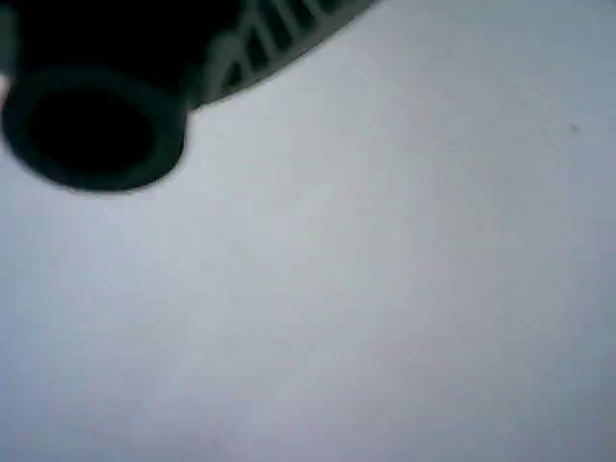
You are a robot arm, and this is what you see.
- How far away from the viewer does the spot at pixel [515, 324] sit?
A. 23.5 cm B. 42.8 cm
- A
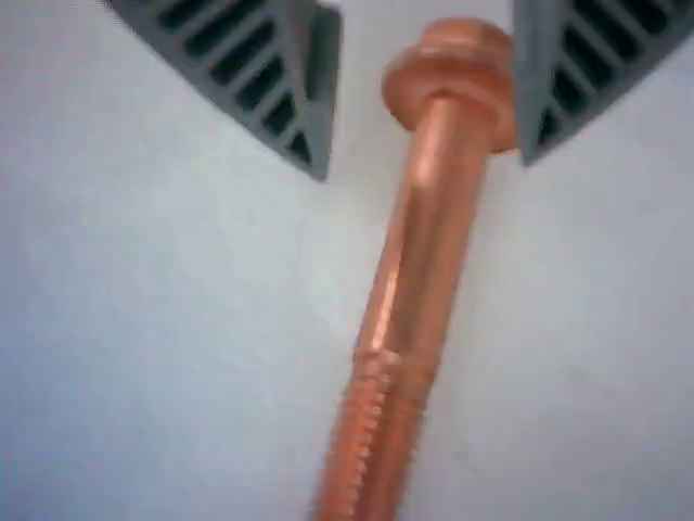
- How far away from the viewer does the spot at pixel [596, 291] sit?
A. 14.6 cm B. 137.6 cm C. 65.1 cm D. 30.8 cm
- A
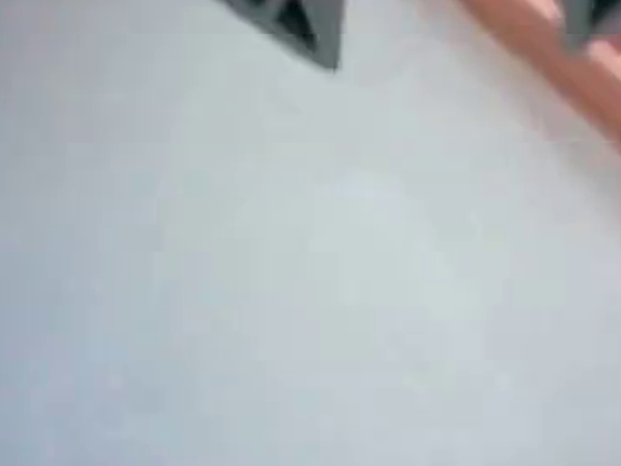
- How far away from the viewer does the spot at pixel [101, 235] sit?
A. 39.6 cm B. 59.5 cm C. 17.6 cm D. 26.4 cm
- C
